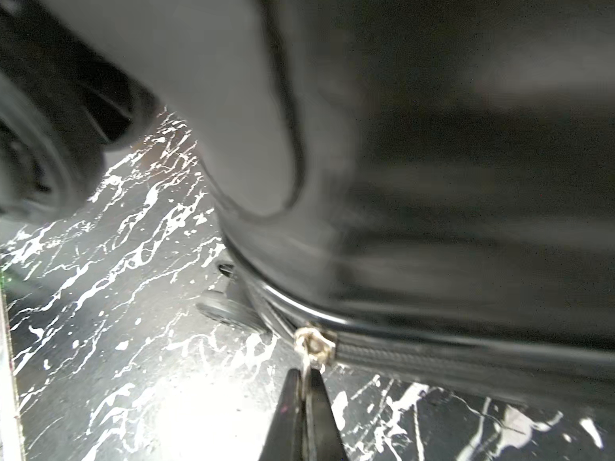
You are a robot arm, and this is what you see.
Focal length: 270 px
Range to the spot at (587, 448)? 134 millimetres
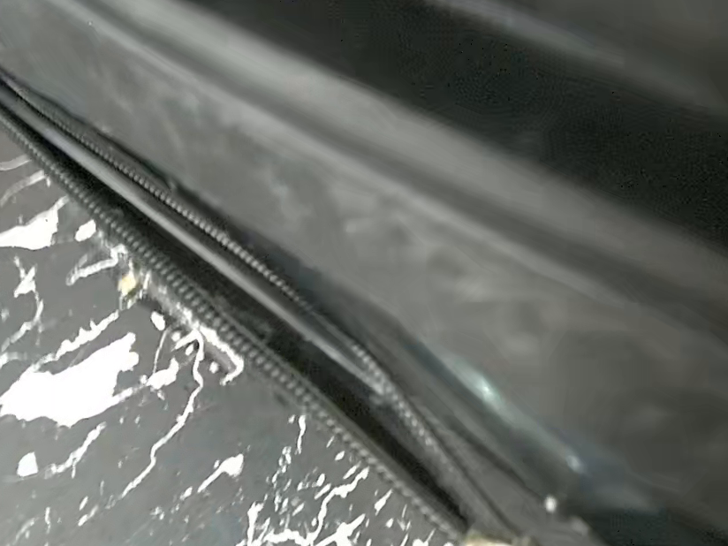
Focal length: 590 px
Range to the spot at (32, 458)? 215 millimetres
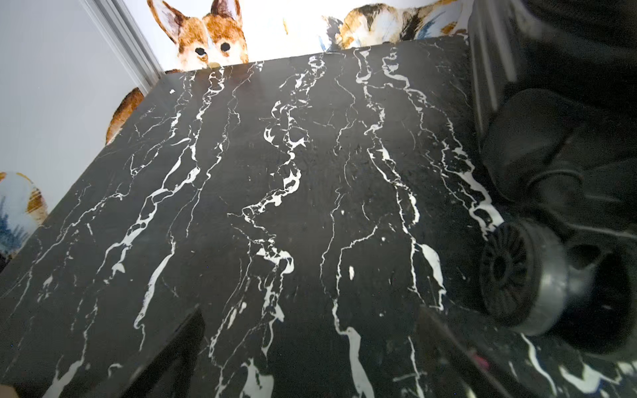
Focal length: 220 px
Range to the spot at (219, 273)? 161 millimetres
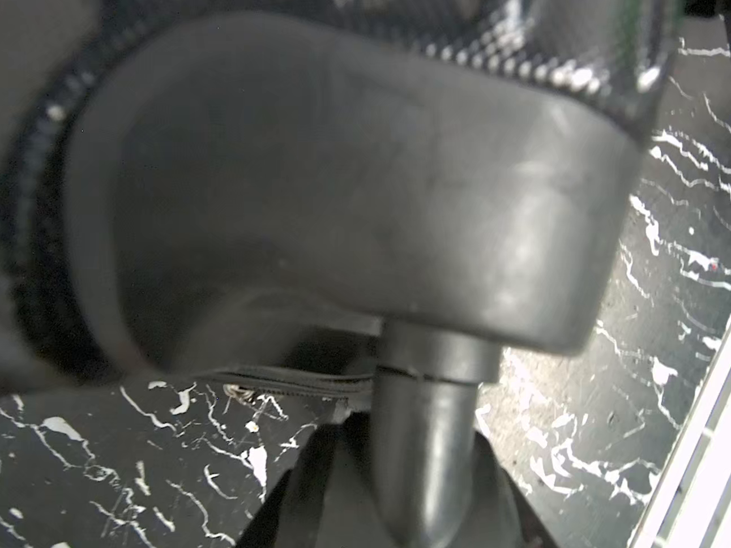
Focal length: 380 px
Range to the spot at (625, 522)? 244 millimetres
